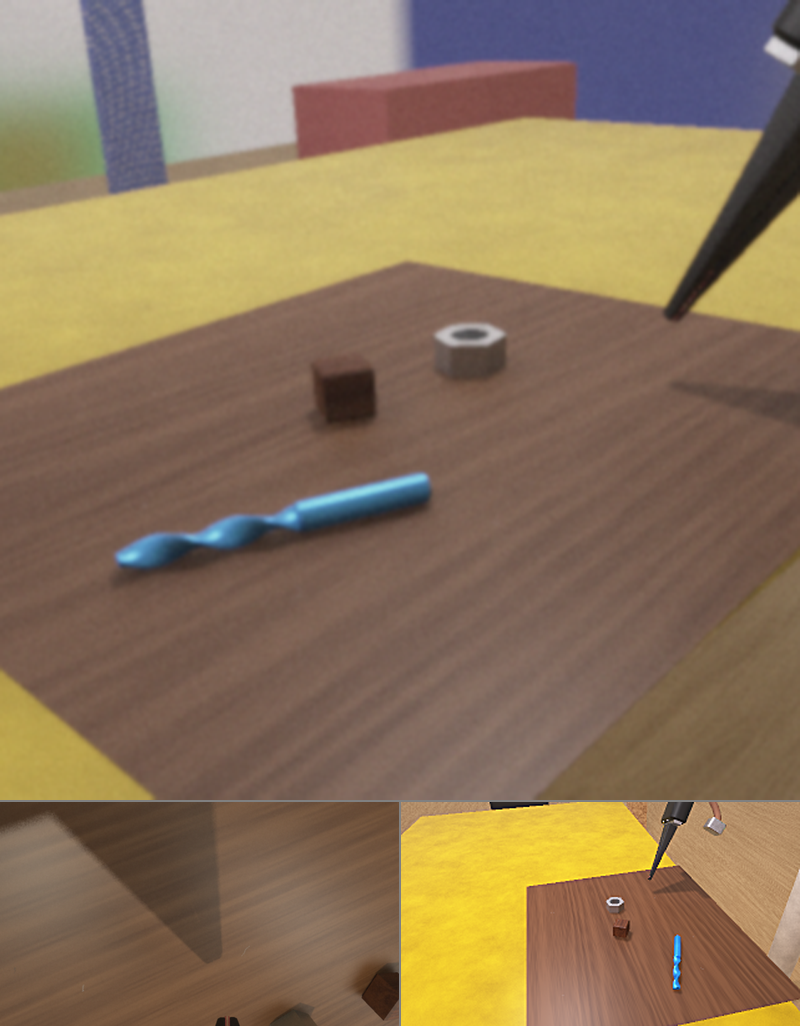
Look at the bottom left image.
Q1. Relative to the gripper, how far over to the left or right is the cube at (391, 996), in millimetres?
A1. 116 millimetres to the right to line up with the cube at (391, 996).

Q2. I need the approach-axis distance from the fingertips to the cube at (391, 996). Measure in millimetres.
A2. About 84 millimetres.

